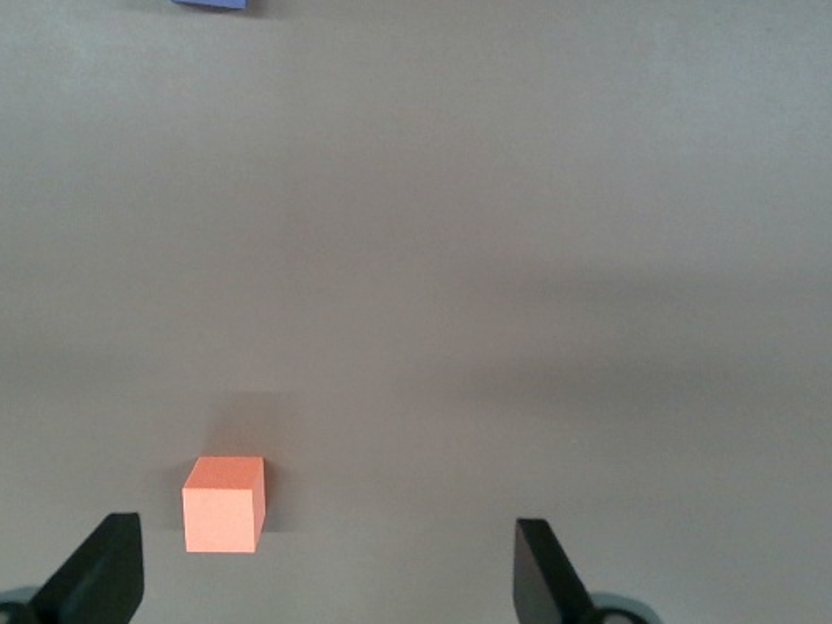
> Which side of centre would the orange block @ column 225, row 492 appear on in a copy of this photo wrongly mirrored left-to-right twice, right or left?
left
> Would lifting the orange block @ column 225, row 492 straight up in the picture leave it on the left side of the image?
yes
